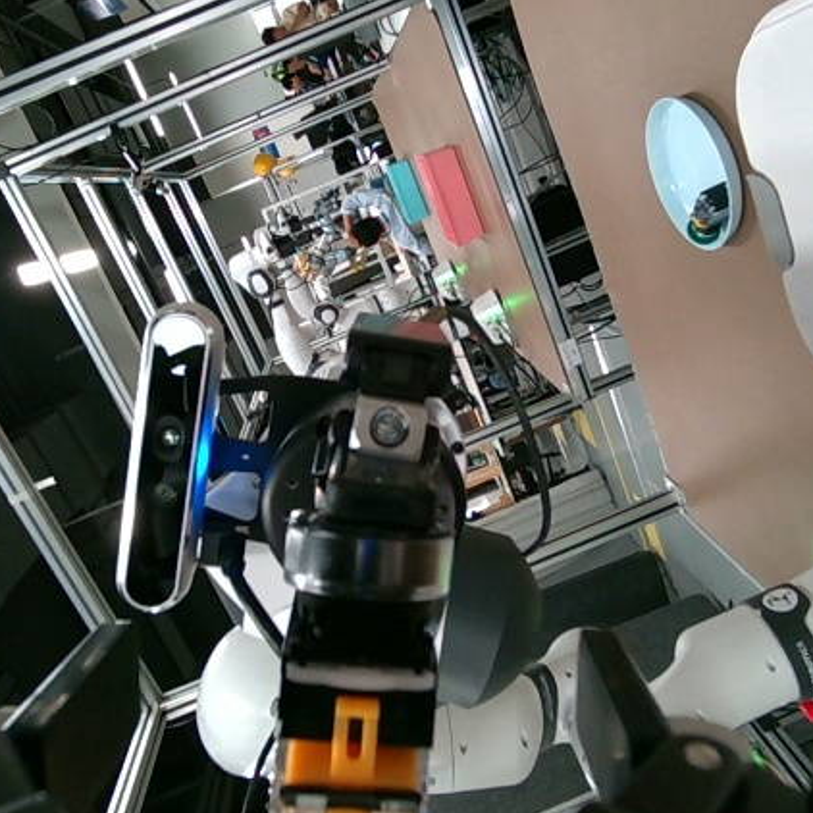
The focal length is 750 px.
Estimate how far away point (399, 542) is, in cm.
26.8
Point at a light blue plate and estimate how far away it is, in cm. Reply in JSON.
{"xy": [692, 157], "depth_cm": 83.4}
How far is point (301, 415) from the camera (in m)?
0.33
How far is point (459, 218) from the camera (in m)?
2.69
